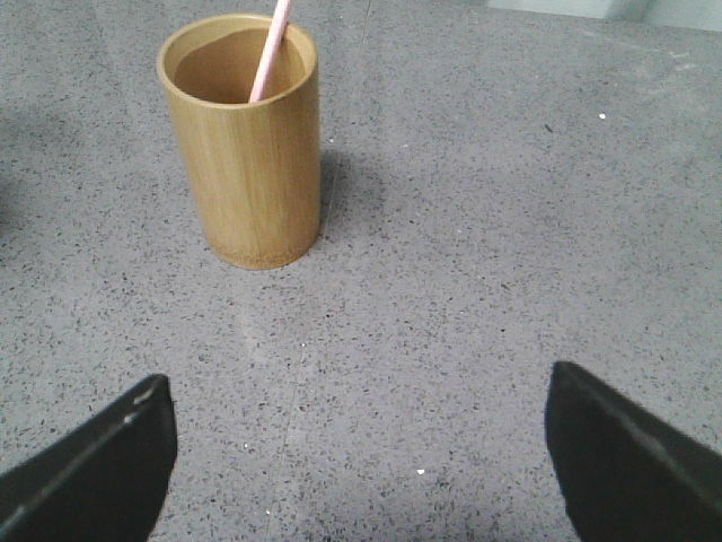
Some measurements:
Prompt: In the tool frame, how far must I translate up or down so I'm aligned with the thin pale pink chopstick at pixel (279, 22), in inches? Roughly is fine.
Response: Up 3 in.

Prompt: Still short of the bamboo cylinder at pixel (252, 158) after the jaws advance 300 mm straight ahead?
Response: No.

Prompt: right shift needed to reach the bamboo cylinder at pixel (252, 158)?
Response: No.

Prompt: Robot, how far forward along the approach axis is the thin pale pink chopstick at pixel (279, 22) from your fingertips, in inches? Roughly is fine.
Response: 9 in.

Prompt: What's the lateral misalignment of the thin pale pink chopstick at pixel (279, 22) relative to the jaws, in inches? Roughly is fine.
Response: Left 2 in.

